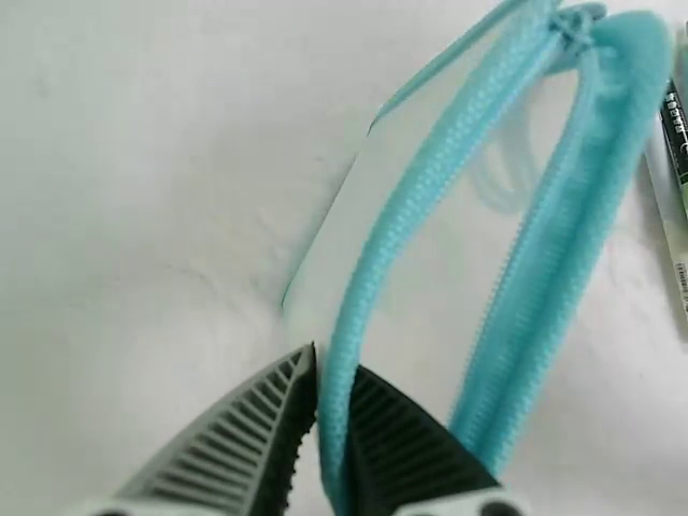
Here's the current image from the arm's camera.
[request] Which is the far one, the spot at [168, 90] or the spot at [428, 453]?
Options: the spot at [168, 90] | the spot at [428, 453]
[reply] the spot at [168, 90]
[request] depth from camera for the spot at [255, 295]
Options: 78.0cm | 18.8cm | 30.2cm | 48.5cm
[reply] 30.2cm
[request] please estimate depth for the spot at [452, 354]
Options: 29.3cm | 9.7cm | 16.9cm | 5.6cm
[reply] 29.3cm
[request] distance from camera to the spot at [70, 352]?
Options: 48.8cm | 19.2cm | 30.6cm
[reply] 30.6cm
[request] How far is the spot at [255, 295] to the spot at [45, 118]?
Options: 29.6cm | 46.3cm | 18.9cm
[reply] 18.9cm
[request] Give me the depth of the spot at [118, 453].
Options: 17.4cm | 29.6cm
[reply] 29.6cm
[request] Looking at this photo, what's the depth of the spot at [45, 118]?
Options: 32.9cm | 47.5cm
[reply] 32.9cm
